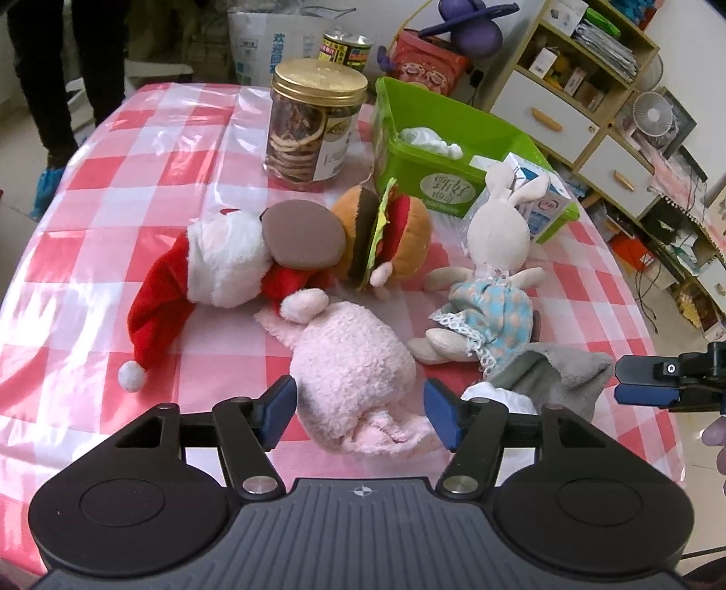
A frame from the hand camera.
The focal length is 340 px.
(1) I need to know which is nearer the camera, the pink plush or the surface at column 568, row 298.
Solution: The pink plush is the nearer one.
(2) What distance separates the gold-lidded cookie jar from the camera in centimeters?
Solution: 25 cm or so.
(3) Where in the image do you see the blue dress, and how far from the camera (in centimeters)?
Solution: column 490, row 291, 22 cm
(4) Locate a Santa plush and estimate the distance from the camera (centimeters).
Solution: column 218, row 268, 18 cm
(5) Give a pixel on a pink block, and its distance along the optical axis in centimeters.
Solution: The camera can't see the pink block from here.
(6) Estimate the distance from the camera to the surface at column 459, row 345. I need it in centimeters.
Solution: It's roughly 21 cm from the lens.
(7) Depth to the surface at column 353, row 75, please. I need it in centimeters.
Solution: Depth: 25 cm.
